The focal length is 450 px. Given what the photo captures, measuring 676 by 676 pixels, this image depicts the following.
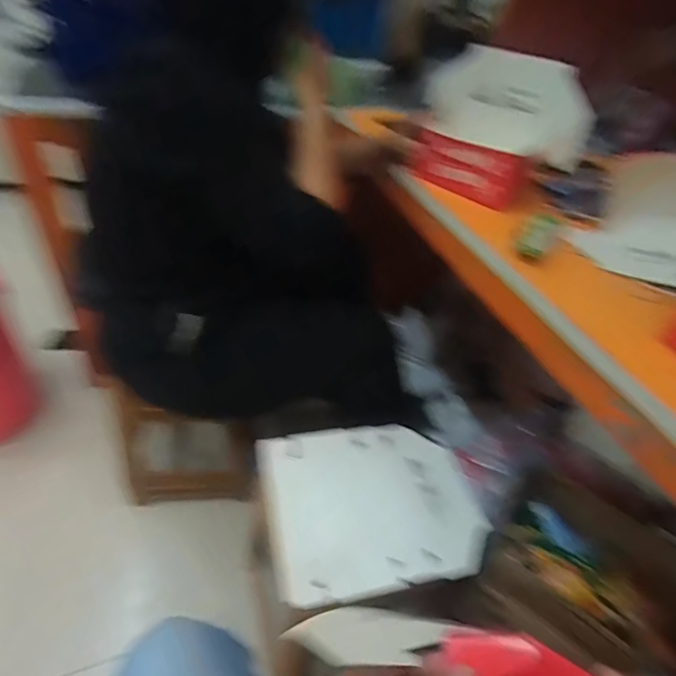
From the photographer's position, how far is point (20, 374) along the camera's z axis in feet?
4.509

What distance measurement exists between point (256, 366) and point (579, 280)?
60.5cm

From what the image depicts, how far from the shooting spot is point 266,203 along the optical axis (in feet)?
2.675

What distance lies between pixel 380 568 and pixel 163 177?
30.33 inches

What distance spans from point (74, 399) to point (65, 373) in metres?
0.096

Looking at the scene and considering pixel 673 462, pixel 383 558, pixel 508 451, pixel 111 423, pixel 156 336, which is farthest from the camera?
pixel 111 423

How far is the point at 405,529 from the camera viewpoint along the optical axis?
788mm

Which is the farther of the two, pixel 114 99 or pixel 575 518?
pixel 575 518

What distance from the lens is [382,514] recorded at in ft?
2.633

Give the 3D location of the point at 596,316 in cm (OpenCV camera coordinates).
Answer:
(36.9, -3.1, 64.4)

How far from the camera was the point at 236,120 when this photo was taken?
781 millimetres

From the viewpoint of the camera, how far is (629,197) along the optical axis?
85.1 cm

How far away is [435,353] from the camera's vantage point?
4.691 feet

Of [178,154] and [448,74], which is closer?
[178,154]

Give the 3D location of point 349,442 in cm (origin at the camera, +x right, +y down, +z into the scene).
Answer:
(2.2, 20.7, 88.9)

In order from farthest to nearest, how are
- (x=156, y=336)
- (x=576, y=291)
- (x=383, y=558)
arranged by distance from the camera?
1. (x=156, y=336)
2. (x=383, y=558)
3. (x=576, y=291)

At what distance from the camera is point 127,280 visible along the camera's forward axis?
33.77 inches

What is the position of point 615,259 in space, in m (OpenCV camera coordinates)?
(0.481, -0.137, 0.782)

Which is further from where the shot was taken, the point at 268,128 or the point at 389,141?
the point at 389,141

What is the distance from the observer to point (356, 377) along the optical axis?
0.926 m

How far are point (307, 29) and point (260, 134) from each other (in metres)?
0.174

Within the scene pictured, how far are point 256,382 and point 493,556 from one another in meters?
0.561

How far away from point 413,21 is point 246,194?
923 mm
